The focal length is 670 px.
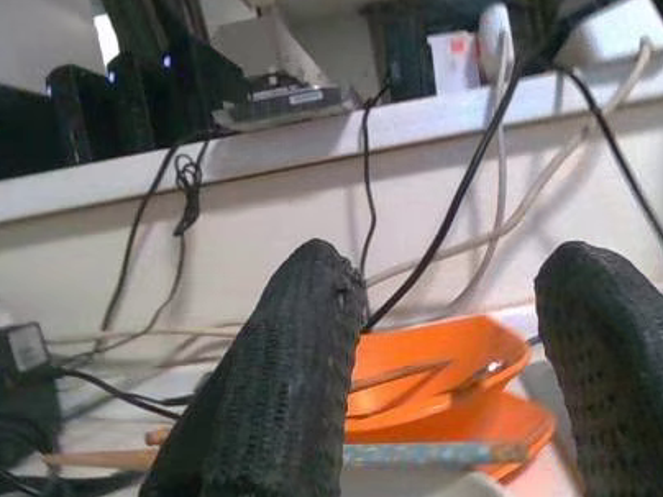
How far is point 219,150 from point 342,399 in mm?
563

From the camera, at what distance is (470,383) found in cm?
33.8

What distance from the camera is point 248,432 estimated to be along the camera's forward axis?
0.064 meters

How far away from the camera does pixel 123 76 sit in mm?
697

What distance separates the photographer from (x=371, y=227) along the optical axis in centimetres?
62.9

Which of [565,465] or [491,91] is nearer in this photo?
[565,465]

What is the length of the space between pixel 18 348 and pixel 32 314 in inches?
3.33

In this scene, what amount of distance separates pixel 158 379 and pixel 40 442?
156 millimetres

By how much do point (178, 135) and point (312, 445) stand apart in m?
0.648

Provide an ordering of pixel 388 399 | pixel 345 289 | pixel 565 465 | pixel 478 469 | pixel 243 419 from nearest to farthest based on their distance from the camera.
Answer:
pixel 243 419 → pixel 345 289 → pixel 478 469 → pixel 565 465 → pixel 388 399

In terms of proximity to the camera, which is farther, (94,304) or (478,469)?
(94,304)

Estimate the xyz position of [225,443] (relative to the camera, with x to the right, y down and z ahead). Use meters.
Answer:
(-0.010, 0.018, 0.064)

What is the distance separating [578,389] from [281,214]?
567 mm

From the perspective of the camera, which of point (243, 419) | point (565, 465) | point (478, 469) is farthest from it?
point (565, 465)

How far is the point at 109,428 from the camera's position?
0.629 m

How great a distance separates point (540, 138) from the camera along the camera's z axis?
593 millimetres

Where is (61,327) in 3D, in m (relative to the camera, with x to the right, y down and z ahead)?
(-0.264, 0.078, 0.684)

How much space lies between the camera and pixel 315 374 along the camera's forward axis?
0.072 meters

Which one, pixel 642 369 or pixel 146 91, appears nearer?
pixel 642 369

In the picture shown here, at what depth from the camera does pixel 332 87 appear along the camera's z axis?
22.02 inches

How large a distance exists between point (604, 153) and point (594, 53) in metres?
0.098

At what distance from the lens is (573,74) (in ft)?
1.760

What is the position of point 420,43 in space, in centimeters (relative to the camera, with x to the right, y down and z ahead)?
(8.9, -20.3, 64.8)
